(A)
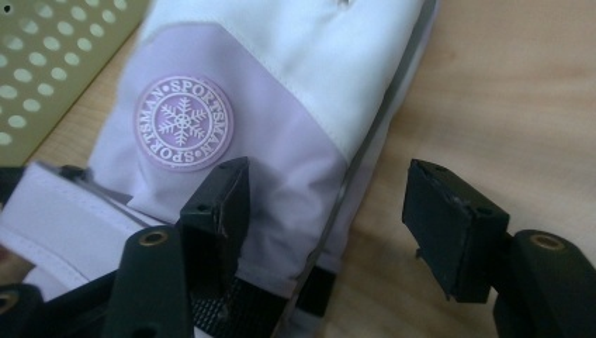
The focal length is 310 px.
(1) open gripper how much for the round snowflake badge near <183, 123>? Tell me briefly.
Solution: Around 1.2 inches across.
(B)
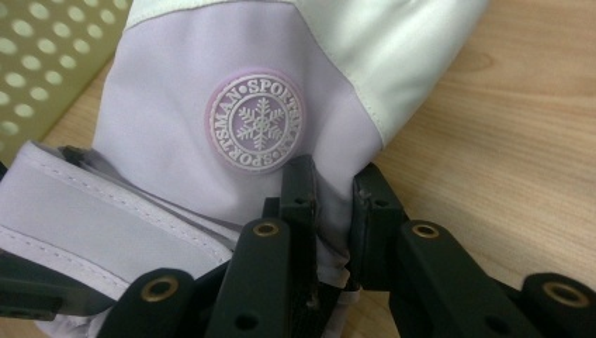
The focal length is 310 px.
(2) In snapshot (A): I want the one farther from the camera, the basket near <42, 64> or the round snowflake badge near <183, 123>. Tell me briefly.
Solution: The basket is more distant.
